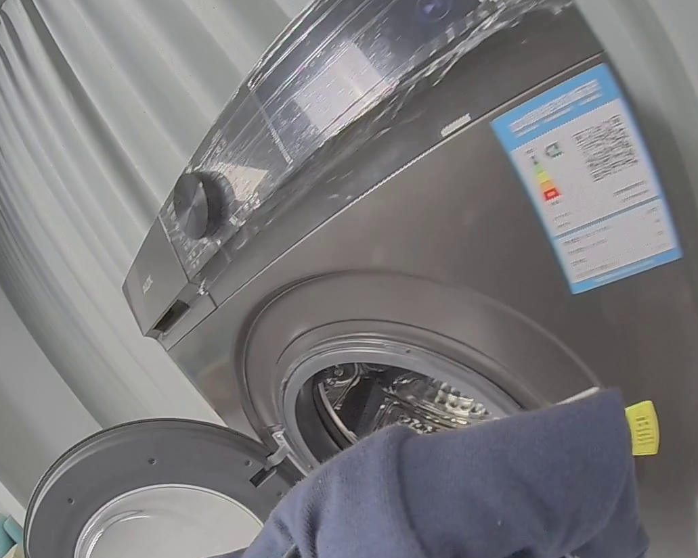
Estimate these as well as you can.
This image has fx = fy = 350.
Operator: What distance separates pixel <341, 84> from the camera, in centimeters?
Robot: It's roughly 20.3 centimeters from the lens.
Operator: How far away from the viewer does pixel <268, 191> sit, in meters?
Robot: Looks like 0.258 meters.
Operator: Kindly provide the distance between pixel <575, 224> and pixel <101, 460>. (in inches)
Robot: About 21.2 inches.
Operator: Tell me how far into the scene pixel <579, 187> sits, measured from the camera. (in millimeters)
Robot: That's 169 millimeters.
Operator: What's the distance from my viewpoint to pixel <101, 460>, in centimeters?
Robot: 34.9 centimeters or so.
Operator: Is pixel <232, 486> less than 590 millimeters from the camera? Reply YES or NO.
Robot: YES
